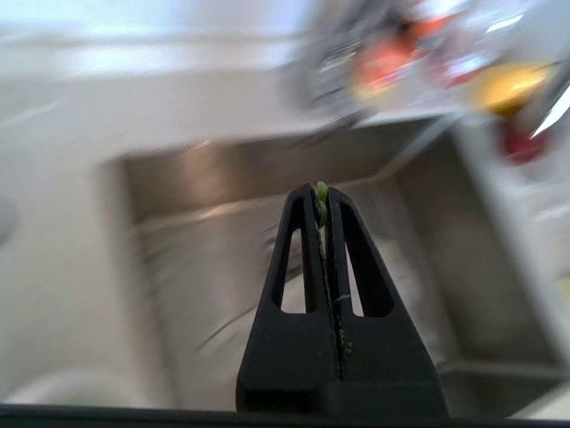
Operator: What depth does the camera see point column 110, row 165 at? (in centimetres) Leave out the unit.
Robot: 41.6
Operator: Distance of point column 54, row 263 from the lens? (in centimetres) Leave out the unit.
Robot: 36.8
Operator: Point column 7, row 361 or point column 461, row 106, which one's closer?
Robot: point column 7, row 361
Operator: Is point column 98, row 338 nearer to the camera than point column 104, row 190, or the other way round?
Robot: point column 98, row 338
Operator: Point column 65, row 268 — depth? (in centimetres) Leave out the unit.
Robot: 36.9
